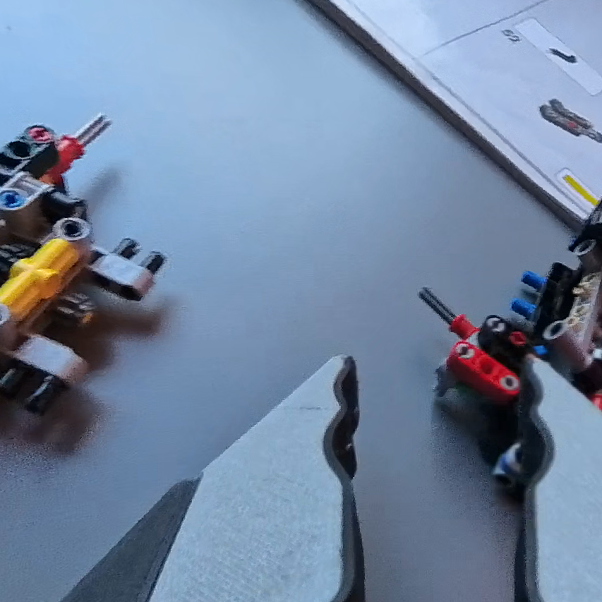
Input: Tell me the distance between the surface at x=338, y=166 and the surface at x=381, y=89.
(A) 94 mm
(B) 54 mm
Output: (B) 54 mm
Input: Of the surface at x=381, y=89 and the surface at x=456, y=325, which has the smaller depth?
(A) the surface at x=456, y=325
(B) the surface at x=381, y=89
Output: (A) the surface at x=456, y=325
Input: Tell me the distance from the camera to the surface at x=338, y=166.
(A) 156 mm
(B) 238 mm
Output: (B) 238 mm
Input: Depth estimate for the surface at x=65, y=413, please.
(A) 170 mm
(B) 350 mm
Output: (A) 170 mm
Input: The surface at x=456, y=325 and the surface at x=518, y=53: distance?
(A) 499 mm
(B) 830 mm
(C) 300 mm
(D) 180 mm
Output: (D) 180 mm
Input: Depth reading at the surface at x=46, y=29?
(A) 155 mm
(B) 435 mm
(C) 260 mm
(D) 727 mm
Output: (C) 260 mm
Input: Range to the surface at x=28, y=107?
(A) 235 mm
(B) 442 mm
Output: (A) 235 mm
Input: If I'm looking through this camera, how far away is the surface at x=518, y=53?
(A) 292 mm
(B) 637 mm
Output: (A) 292 mm
